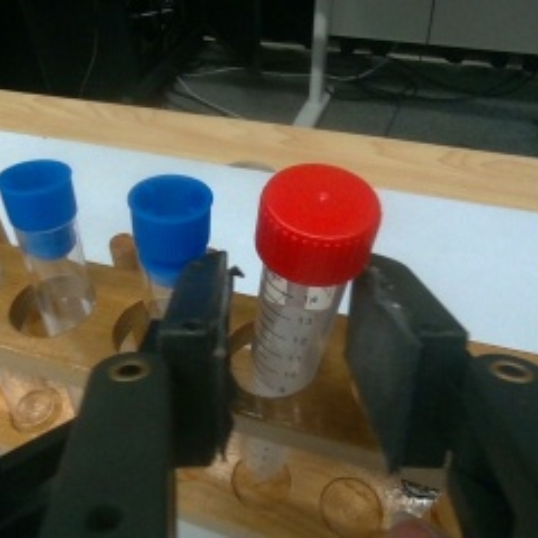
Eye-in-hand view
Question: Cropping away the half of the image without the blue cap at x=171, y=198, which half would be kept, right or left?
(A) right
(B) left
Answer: B

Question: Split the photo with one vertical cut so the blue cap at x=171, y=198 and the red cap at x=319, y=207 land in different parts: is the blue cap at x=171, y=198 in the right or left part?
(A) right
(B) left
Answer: B

